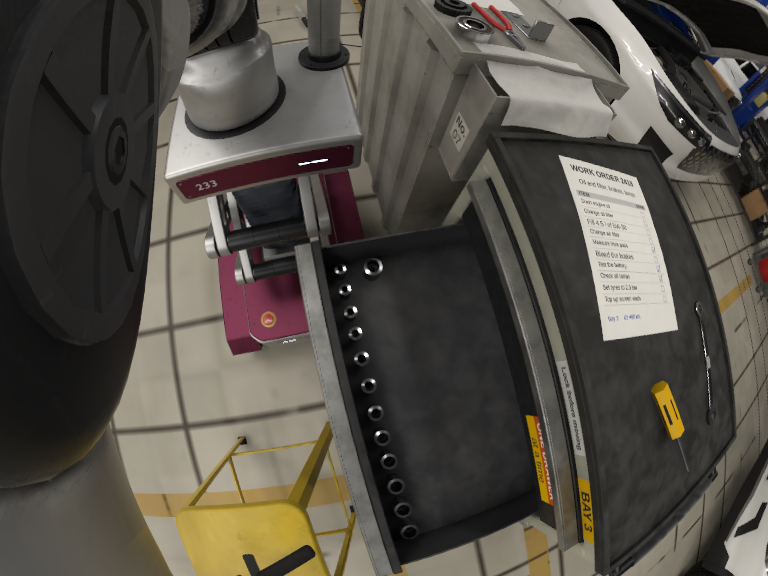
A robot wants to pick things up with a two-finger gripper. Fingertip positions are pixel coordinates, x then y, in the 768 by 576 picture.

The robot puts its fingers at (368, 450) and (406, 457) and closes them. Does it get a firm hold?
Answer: Yes

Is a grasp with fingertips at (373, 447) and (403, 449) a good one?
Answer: No

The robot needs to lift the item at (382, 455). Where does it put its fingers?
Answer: [[374, 463], [398, 450]]

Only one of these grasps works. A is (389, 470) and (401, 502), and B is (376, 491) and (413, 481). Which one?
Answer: B

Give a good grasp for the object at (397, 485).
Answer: [[381, 486], [406, 475]]

